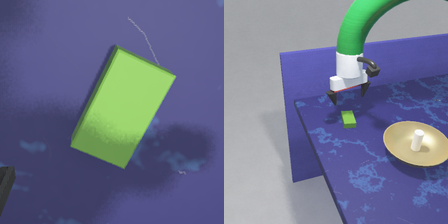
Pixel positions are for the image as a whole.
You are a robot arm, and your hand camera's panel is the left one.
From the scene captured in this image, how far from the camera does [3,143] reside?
20.8cm

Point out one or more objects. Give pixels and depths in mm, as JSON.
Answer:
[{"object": "block", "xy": [121, 107], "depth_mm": 183}]

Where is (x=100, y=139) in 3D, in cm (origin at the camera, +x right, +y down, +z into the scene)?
(-0.7, 1.6, 18.9)

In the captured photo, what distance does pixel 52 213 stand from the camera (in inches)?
9.03

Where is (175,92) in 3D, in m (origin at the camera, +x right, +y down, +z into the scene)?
(0.041, -0.013, 0.203)

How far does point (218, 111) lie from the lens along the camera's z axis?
20.9 cm

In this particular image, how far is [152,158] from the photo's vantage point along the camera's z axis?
8.60 inches

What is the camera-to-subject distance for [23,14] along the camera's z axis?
180mm

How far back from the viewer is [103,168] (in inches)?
8.62

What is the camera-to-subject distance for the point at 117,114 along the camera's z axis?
7.26 inches

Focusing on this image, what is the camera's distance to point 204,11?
0.611 ft
